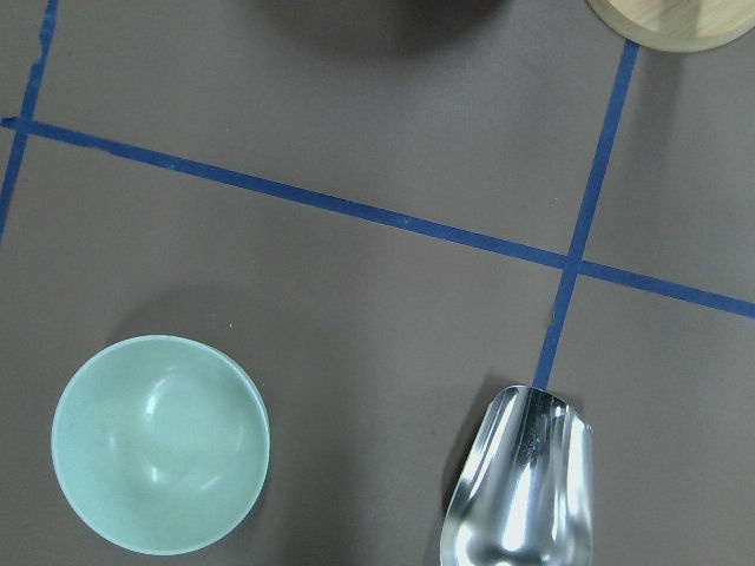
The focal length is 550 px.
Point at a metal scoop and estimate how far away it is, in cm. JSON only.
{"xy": [520, 509], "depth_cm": 35.5}
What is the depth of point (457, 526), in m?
0.356
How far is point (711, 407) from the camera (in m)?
0.377
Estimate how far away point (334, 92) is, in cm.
38.1
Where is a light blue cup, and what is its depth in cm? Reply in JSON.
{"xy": [161, 427], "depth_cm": 37.9}
